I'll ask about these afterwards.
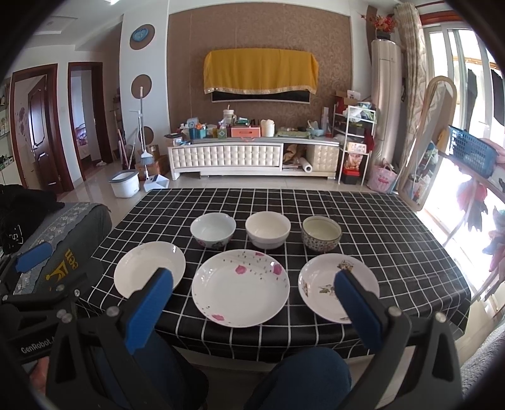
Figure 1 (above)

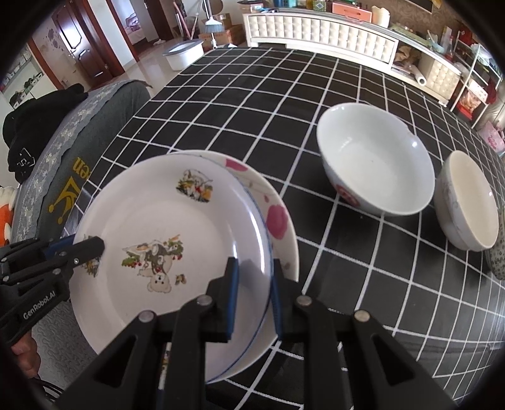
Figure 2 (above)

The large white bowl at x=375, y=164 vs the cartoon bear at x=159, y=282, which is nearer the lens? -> The cartoon bear.
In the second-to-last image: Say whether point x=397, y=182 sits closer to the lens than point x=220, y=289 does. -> No.
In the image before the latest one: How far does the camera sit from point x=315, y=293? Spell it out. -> Thirty-five centimetres.
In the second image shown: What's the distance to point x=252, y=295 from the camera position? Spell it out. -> Eleven centimetres.
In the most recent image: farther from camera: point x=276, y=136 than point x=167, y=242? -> Yes.
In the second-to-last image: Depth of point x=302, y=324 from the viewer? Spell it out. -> Thirty centimetres.
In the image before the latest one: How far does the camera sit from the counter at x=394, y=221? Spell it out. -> Fifty-six centimetres.
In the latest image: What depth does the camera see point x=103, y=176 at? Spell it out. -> Twenty-two centimetres.
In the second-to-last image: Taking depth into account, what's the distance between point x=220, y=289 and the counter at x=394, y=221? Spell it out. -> Sixty-two centimetres.
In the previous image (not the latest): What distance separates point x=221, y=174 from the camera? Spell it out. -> One hundred ninety centimetres.
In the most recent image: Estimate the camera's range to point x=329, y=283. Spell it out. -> Fourteen centimetres.
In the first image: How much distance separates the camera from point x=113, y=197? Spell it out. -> One hundred sixty-two centimetres.
